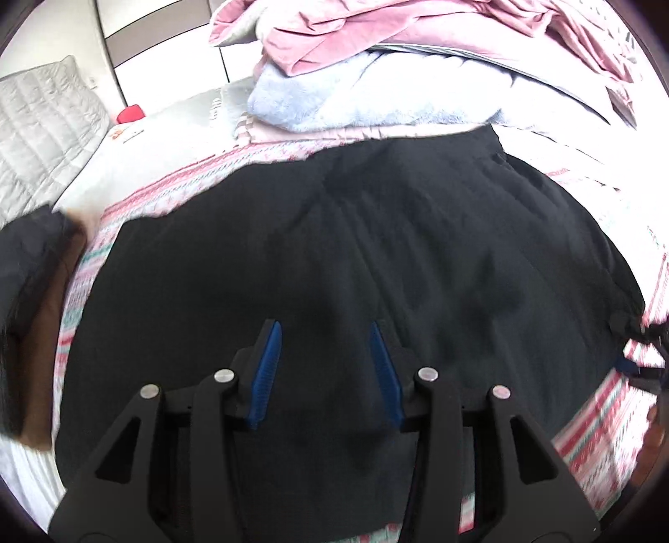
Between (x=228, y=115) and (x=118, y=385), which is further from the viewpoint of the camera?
(x=228, y=115)

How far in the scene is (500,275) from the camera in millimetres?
168

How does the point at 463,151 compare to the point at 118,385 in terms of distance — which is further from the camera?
the point at 463,151

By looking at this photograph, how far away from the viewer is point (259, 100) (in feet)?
1.066

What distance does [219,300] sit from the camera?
21.1 centimetres

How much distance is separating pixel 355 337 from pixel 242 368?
9.7 cm

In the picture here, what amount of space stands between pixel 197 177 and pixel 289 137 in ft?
0.558

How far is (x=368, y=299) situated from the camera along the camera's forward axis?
0.582ft

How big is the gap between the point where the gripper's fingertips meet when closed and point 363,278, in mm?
68

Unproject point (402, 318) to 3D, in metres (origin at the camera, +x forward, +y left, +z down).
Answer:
(0.167, -0.052, 0.035)

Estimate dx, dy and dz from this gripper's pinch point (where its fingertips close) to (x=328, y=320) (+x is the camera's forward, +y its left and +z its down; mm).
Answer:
(45, -2, 2)

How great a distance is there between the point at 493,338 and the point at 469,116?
0.349 m

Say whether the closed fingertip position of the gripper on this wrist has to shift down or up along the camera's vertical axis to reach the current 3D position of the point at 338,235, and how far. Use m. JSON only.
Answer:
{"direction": "up", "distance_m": 0.062}

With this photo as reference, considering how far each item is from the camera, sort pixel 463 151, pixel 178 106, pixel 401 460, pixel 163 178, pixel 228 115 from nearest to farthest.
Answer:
pixel 401 460 → pixel 463 151 → pixel 163 178 → pixel 228 115 → pixel 178 106

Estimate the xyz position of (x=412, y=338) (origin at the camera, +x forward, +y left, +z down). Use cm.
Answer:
(15.9, -5.7, 4.7)

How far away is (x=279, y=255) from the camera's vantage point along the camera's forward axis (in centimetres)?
22.4

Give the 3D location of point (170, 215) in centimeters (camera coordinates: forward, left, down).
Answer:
(28.9, 20.4, -6.8)

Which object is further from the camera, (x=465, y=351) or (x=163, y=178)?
(x=163, y=178)

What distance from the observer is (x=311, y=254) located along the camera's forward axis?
0.217m

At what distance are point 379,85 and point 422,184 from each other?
0.650 ft

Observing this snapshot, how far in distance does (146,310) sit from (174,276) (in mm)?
48

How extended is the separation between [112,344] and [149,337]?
0.056 metres

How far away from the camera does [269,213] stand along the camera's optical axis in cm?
25.9

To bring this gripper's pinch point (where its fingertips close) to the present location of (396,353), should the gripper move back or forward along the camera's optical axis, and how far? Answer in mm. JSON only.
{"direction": "back", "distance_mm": 40}

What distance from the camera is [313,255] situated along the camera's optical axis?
0.215m

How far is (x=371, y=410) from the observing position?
0.454 ft

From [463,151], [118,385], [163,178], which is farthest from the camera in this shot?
[163,178]
